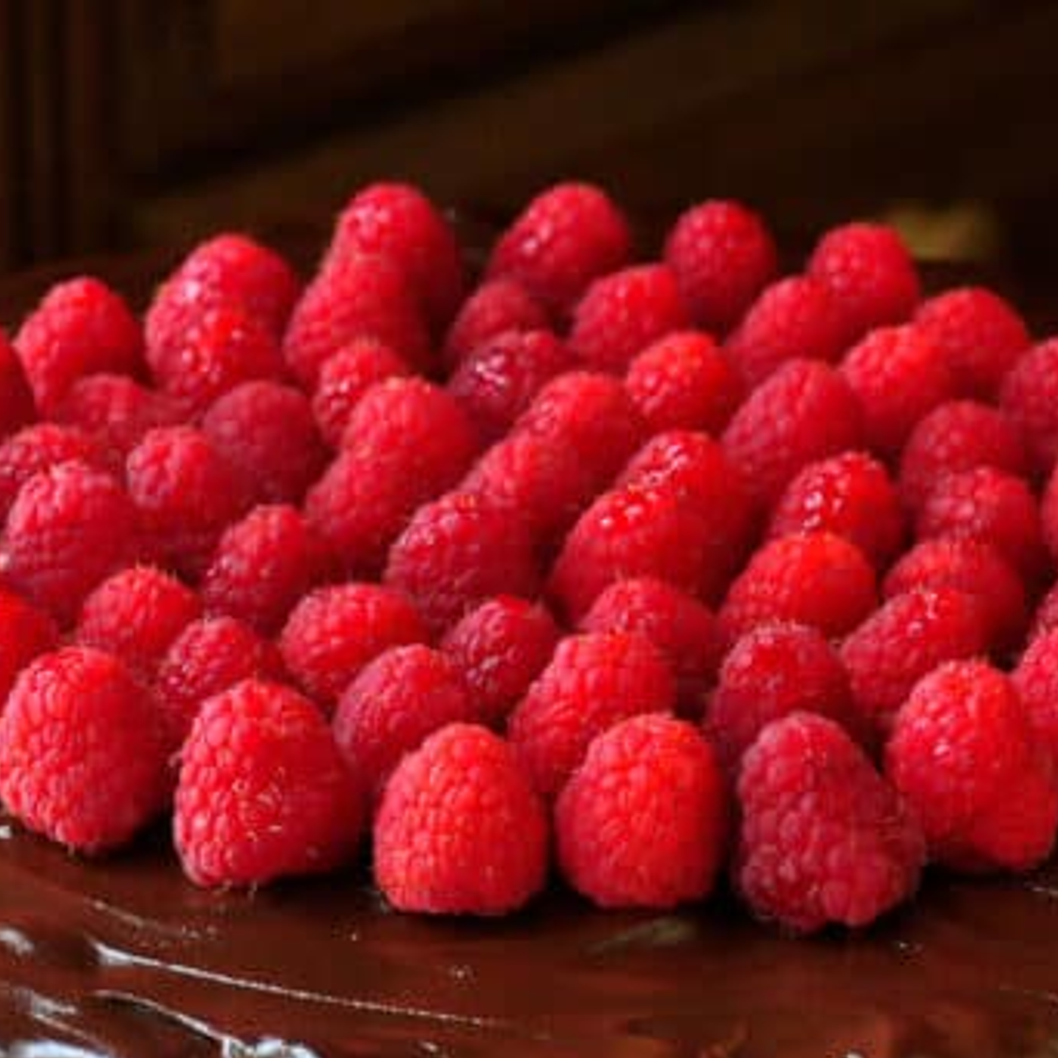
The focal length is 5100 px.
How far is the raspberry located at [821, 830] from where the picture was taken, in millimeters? Around 538 millimeters
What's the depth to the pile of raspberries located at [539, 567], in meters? Around 0.601 meters
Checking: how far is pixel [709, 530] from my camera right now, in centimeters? Around 59.7 centimeters
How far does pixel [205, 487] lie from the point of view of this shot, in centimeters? Around 59.9 centimeters
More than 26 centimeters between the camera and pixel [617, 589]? Yes
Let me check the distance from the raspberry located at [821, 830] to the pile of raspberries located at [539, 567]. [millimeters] Around 76 millimeters
